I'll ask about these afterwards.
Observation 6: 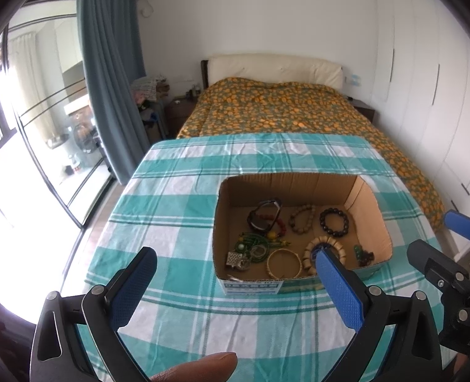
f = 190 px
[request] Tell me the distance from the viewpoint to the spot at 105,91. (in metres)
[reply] Roughly 1.171 m.
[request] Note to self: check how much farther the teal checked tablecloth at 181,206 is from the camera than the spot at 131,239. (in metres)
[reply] Roughly 0.066 m.
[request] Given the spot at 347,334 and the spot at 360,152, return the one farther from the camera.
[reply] The spot at 360,152.
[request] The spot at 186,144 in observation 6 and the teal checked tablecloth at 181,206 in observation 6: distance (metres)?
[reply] Roughly 0.313 m.
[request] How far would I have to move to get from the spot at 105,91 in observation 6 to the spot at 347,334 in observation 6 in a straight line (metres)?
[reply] Roughly 1.922 m.
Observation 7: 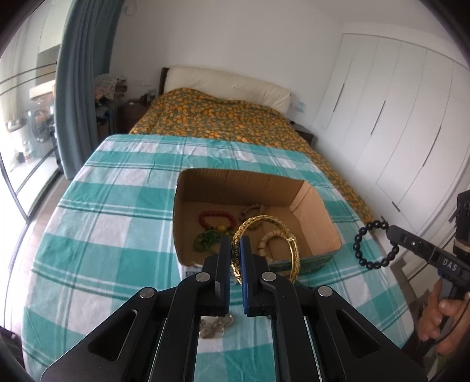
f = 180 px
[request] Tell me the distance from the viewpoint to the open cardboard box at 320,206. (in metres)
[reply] Roughly 0.363 m.
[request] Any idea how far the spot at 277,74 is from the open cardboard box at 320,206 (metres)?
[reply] Roughly 2.436 m.
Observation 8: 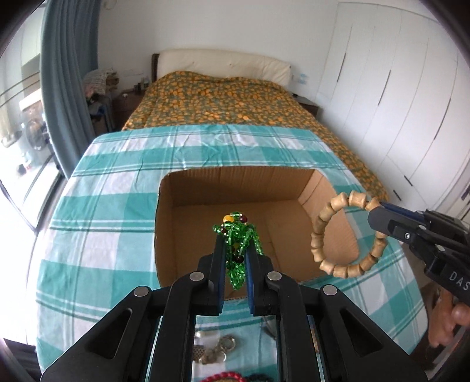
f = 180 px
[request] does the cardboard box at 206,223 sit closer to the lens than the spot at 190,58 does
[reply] Yes.
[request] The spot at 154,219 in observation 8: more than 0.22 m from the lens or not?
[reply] Yes.
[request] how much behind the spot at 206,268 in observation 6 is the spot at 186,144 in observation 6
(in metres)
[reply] Roughly 0.346 m.
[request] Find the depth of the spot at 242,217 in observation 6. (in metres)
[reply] Roughly 0.398 m.
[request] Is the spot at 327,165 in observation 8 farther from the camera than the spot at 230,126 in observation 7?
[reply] No.
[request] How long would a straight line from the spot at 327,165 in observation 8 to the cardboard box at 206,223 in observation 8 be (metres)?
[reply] Roughly 0.435 m.
